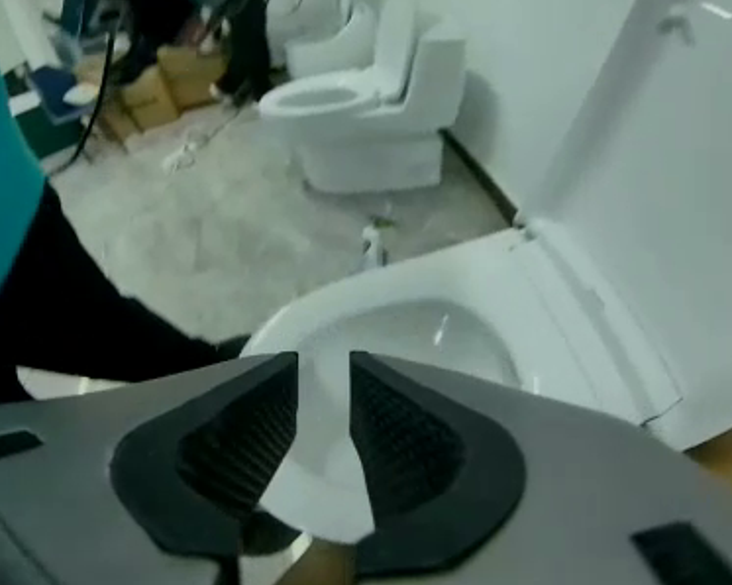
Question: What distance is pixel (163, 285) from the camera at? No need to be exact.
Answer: approximately 99 centimeters

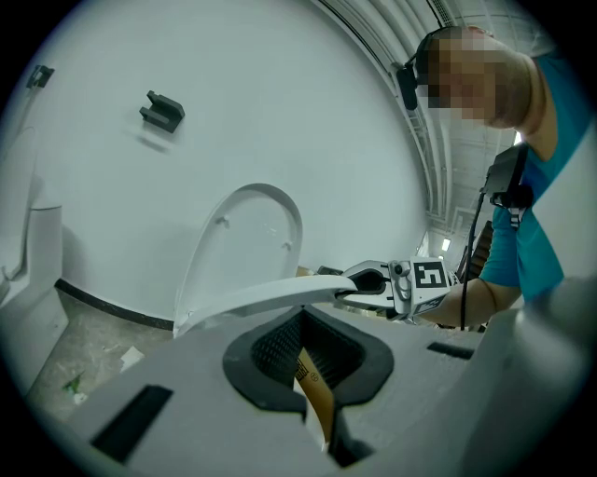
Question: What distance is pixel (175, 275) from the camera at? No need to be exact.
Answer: approximately 55 centimeters

